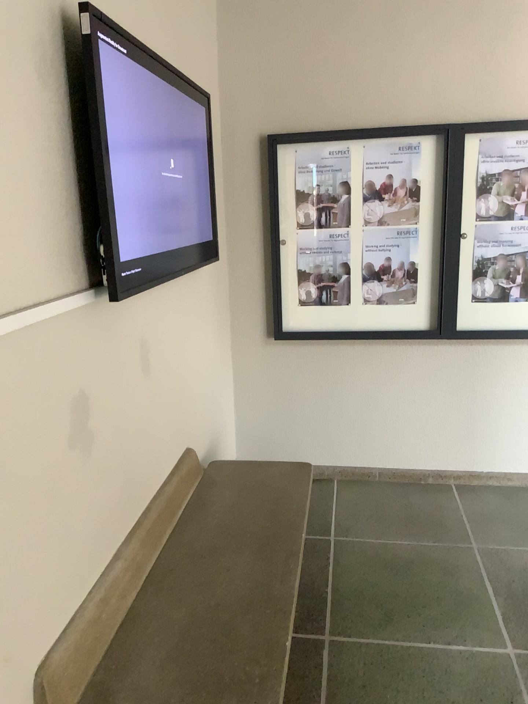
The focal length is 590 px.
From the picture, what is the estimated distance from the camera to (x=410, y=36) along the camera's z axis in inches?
117

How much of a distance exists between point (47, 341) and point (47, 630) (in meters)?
0.70

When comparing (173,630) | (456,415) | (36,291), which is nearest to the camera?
(36,291)

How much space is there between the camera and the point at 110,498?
5.83ft

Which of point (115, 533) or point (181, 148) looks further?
point (181, 148)

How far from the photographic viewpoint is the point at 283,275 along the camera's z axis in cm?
333

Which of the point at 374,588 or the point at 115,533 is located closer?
the point at 115,533

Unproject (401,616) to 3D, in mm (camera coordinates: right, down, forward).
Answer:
(553, 1083, 2338)

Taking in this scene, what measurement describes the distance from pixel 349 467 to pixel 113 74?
261 cm

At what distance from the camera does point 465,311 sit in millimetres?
3246

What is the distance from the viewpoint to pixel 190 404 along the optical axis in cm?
264

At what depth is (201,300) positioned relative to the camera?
9.27 feet

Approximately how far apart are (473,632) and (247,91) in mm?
2766

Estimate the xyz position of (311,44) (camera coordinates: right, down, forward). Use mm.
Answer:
(249, -1559, 3045)

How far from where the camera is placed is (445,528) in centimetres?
296

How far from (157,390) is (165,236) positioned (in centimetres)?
59

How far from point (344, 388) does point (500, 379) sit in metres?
0.88

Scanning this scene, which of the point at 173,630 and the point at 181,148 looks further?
the point at 181,148

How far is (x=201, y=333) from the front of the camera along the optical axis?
2.83 metres

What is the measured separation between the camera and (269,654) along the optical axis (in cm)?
155

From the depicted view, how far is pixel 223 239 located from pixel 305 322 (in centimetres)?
67

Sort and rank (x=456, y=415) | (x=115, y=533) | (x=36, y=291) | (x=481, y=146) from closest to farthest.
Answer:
(x=36, y=291) → (x=115, y=533) → (x=481, y=146) → (x=456, y=415)

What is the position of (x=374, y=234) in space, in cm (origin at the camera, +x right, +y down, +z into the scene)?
(61, -61, 322)
